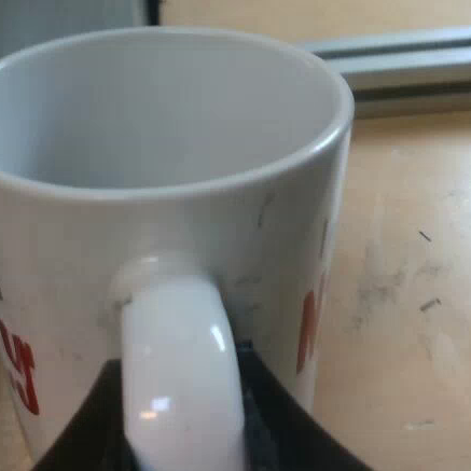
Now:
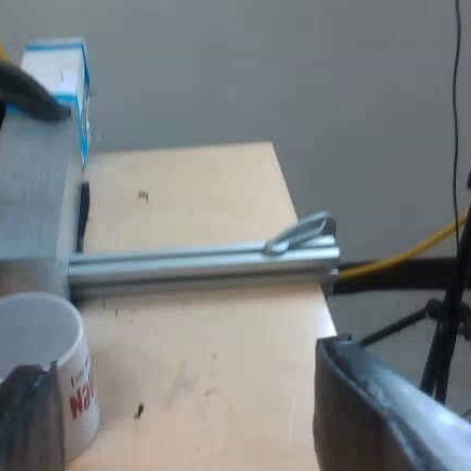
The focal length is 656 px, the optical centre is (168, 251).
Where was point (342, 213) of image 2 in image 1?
hidden
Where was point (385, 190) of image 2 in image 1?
out of view
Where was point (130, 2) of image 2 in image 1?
out of view
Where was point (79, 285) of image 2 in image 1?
hidden
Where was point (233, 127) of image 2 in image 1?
out of view
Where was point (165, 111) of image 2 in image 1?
out of view
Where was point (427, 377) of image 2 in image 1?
out of view
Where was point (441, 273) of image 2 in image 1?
out of view
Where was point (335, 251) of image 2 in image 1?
out of view
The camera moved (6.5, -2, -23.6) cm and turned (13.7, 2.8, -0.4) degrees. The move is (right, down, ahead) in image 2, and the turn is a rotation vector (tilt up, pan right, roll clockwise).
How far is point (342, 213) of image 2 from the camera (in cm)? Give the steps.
Match in image 1: hidden, so can't triangulate
Depth ≈ 157.9 cm
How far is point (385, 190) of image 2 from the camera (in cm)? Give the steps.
Match in image 1: out of view, so can't triangulate
Depth ≈ 154.1 cm
